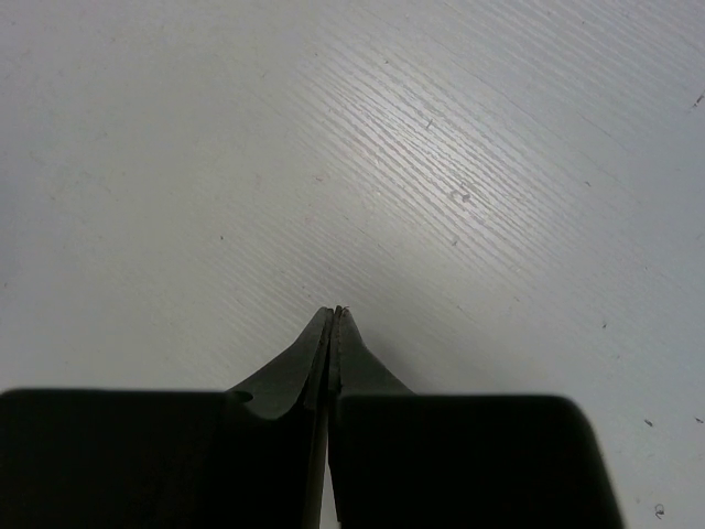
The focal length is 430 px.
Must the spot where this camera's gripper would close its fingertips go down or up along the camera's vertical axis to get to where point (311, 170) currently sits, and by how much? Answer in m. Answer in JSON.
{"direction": "up", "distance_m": 0.069}

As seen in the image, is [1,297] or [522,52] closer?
[522,52]

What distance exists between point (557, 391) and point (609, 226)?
0.08 m

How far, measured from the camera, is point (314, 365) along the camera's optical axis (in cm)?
9.6

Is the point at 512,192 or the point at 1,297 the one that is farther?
the point at 1,297

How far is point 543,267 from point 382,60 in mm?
130

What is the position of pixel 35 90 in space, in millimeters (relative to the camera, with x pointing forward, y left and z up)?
(247, 184, 104)

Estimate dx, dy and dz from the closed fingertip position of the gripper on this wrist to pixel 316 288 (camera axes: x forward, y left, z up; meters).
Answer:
(0.079, 0.013, 0.008)

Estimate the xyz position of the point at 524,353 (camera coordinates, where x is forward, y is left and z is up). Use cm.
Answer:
(21.3, -8.5, -4.1)

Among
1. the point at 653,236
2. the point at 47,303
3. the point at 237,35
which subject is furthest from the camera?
the point at 47,303

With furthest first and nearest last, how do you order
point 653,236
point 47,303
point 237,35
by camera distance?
1. point 47,303
2. point 237,35
3. point 653,236

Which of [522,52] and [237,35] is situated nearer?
[522,52]

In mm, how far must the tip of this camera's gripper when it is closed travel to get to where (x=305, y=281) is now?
82

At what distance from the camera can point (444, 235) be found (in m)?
0.22

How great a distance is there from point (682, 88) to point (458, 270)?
131mm

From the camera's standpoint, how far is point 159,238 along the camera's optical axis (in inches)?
9.47

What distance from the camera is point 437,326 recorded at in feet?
0.72

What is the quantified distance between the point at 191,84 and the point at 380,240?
134mm

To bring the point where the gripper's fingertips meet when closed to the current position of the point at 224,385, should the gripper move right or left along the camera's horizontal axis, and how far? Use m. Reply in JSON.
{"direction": "left", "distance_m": 0.065}

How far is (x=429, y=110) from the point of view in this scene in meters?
0.21

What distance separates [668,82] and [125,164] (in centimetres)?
27.9

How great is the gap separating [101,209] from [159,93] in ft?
0.24

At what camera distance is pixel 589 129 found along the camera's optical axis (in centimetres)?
20.3

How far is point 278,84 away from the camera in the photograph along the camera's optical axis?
8.83 inches

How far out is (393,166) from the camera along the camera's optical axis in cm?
21.8

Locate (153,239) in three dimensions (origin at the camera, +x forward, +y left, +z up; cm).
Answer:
(24.1, 11.2, 1.8)

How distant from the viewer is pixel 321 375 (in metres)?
0.10
